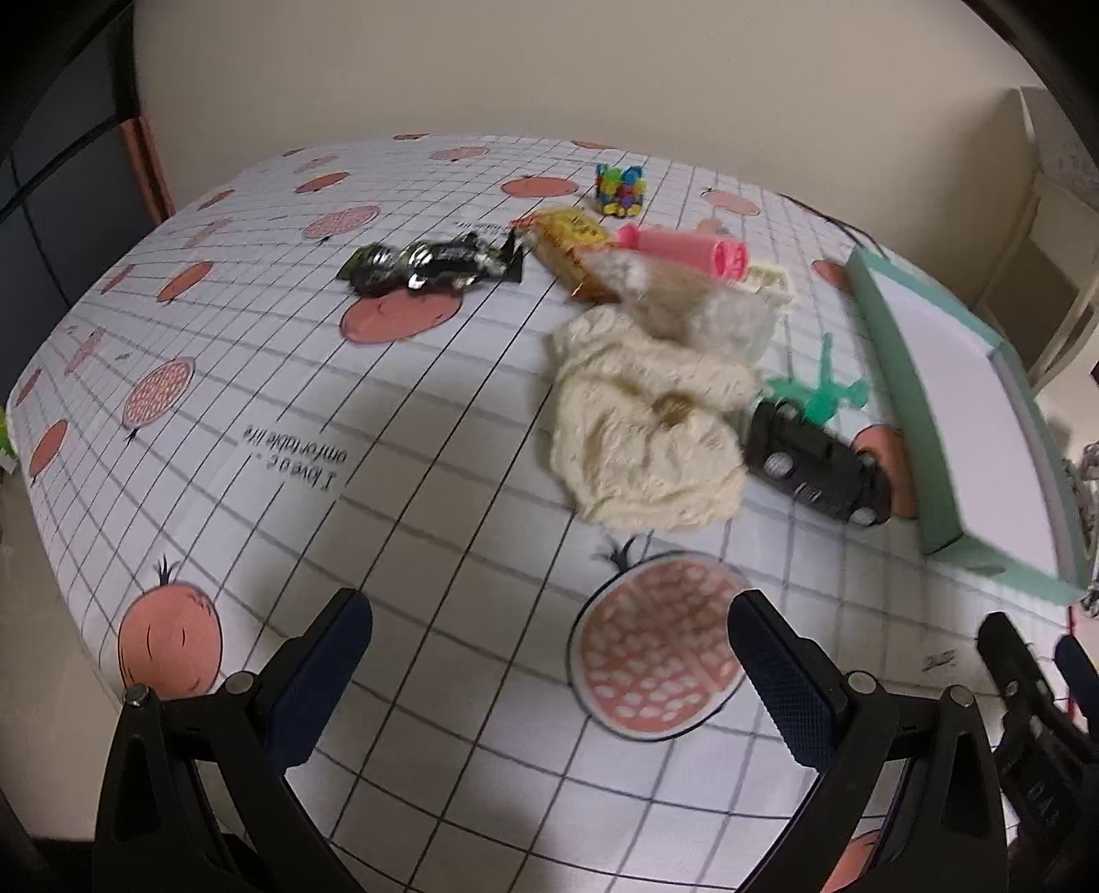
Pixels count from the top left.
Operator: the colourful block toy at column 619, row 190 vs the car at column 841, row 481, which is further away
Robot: Of the colourful block toy at column 619, row 190 and the car at column 841, row 481, the one farther from the camera is the colourful block toy.
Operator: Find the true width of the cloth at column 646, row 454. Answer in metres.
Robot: The cloth at column 646, row 454 is approximately 0.065m in width.
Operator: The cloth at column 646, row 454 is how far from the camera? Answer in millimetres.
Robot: The camera is separated from the cloth at column 646, row 454 by 137mm.
